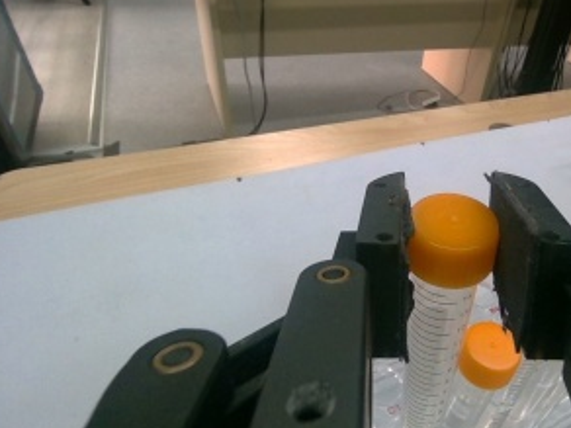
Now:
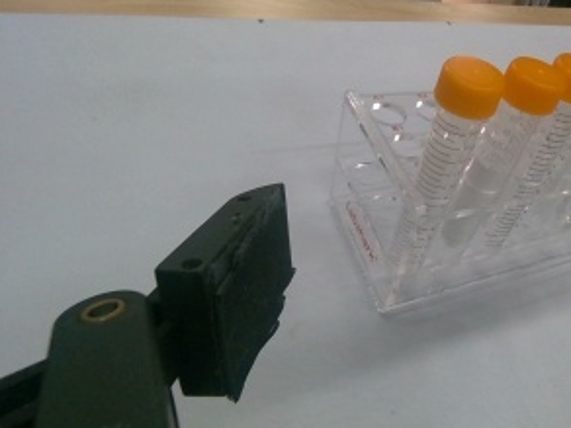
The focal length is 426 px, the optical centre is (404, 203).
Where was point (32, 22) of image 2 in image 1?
[18, 229]
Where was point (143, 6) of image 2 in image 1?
[127, 176]
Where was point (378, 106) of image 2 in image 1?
hidden
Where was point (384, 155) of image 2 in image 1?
hidden
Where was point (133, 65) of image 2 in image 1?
[116, 261]
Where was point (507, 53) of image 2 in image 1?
[482, 169]
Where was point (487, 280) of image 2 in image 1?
out of view
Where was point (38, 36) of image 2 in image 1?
[23, 244]
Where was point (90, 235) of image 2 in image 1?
out of view
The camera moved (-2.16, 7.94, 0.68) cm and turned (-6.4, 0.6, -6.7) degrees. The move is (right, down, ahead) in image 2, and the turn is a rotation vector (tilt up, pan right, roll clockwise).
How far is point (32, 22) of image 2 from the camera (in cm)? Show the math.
Match in image 1: (18, 229)
Lens distortion: small
Corrected for the turn = (18, 229) rotated by (6.4, -0.6, 6.7) degrees = (10, 135)
Disparity in y = 135 − 22 = 113 px
Pixels from centre = 135 − 203 = -68 px
Depth = (focal length × move down − pixels from centre × move ahead) / disparity = (426 × 7.94 − (-68) × 0.68) / 113 = (3382.44 − (-46.24)) / 113 = 3428.68 / 113 = 30.3 cm
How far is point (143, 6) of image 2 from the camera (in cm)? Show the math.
Match in image 1: (127, 176)
Lens distortion: small
Corrected for the turn = (127, 176) rotated by (6.4, -0.6, 6.7) degrees = (124, 94)
Disparity in y = 94 − 6 = 88 px
Pixels from centre = 94 − 203 = -109 px
Depth = (focal length × move down − pixels from centre × move ahead) / disparity = (426 × 7.94 − (-109) × 0.68) / 88 = (3382.44 − (-74.12)) / 88 = 3456.56 / 88 = 39.3 cm
